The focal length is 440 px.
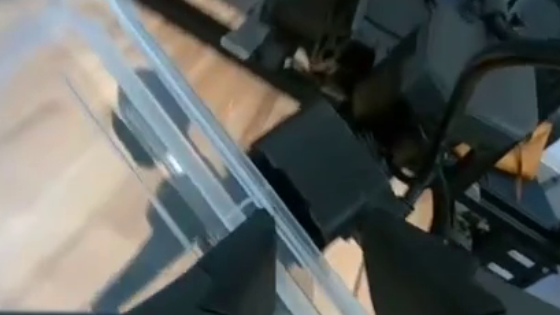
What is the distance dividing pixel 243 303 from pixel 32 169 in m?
0.41

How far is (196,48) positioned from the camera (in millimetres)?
693

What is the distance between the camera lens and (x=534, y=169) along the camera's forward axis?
1675mm

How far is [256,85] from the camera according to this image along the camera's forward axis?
705 millimetres

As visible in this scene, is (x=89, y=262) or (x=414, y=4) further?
(x=89, y=262)

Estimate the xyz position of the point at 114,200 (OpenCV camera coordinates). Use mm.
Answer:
(-162, 42, 427)

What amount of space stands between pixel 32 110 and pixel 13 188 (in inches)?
4.14

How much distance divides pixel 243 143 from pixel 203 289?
20.71 inches

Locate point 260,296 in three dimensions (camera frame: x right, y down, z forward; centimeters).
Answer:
(-0.3, 2.5, 7.9)

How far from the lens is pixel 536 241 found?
766mm

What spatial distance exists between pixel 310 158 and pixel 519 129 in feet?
0.29

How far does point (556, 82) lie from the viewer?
24.16 inches

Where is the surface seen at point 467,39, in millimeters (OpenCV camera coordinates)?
(83, -52, 197)

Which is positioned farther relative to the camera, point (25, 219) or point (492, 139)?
point (25, 219)

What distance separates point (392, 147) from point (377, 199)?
6.6 cm

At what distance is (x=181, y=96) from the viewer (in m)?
0.22

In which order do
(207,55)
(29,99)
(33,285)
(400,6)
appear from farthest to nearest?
(207,55) → (29,99) → (33,285) → (400,6)

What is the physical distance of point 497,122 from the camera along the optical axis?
0.18 metres

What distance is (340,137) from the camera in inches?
6.72

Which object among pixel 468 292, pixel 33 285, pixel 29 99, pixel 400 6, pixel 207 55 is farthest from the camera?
pixel 207 55

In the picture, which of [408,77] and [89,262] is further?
[89,262]

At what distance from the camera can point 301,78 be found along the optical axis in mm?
720

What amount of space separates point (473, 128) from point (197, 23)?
2.033 ft
